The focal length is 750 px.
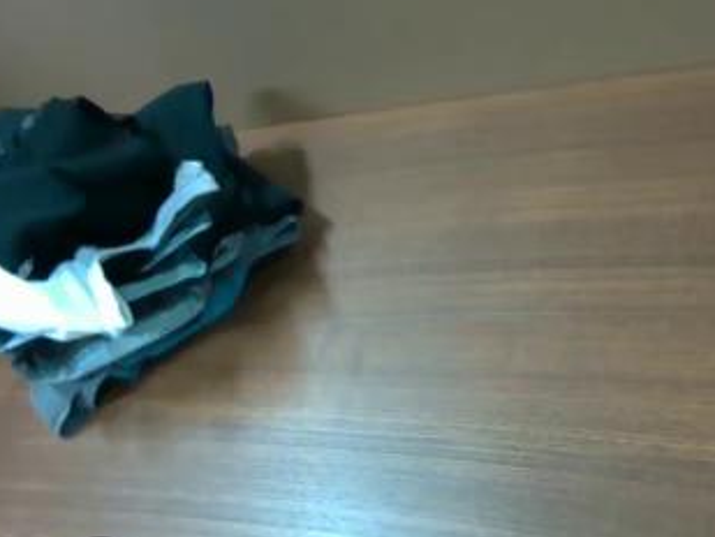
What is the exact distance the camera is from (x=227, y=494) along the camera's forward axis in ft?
1.957

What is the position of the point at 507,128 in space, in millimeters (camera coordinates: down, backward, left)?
(-134, -712, -145)

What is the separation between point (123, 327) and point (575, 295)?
14.24 inches

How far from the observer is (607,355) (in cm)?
50.6

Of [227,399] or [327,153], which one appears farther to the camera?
[327,153]

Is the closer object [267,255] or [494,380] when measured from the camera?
[494,380]

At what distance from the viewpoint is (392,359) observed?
600 mm

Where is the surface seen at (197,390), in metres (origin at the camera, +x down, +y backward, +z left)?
(0.107, -0.689, 0.136)

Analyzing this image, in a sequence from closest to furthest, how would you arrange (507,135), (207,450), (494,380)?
(494,380), (207,450), (507,135)

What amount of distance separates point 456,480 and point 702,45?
428 millimetres

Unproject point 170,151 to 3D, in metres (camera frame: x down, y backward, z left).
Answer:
(-0.104, -0.716, 0.163)

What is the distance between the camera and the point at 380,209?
727mm

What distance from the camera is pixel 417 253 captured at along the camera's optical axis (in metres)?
0.665

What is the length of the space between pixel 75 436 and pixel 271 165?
34.1cm

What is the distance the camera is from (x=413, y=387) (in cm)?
57.4

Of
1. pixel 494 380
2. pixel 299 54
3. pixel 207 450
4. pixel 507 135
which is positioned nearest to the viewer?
pixel 494 380

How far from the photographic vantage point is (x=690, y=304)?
498mm

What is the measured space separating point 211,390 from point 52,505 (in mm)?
165

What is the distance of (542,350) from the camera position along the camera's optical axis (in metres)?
0.537

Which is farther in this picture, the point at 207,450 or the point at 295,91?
the point at 295,91

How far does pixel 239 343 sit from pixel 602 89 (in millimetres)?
409

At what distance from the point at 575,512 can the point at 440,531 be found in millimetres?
91

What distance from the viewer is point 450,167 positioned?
0.718 metres
